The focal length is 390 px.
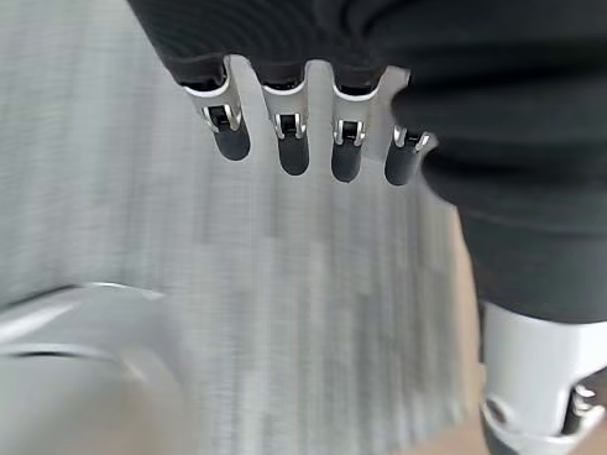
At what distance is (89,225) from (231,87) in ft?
1.77

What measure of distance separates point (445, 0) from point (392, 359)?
2.590 feet

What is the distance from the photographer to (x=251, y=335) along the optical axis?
2.120 feet

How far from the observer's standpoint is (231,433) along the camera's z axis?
0.59m

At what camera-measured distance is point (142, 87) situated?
2.211 feet

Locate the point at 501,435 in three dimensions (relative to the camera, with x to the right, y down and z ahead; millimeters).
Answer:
(43, 45, 80)

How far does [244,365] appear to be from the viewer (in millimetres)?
628

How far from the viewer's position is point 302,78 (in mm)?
141

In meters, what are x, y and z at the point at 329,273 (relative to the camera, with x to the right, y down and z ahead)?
(0.052, 0.089, 0.746)

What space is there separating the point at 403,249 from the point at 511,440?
793 mm

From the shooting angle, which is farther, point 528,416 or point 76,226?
point 76,226

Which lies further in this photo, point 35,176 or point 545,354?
point 35,176

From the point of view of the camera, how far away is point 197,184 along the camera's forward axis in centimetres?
67.2

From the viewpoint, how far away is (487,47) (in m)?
0.05

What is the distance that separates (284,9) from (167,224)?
0.60 meters

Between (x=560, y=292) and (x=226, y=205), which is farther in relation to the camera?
(x=226, y=205)

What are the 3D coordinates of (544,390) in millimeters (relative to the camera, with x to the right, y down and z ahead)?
(44, 30, 68)

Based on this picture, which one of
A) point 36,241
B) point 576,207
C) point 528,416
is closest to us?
point 576,207

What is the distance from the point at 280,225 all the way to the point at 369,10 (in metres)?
0.67

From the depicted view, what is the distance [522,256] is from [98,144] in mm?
669

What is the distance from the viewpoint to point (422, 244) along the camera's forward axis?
881 mm

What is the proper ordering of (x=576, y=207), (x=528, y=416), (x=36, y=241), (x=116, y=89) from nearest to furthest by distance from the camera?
(x=576, y=207)
(x=528, y=416)
(x=36, y=241)
(x=116, y=89)

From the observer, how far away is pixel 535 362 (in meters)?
0.07
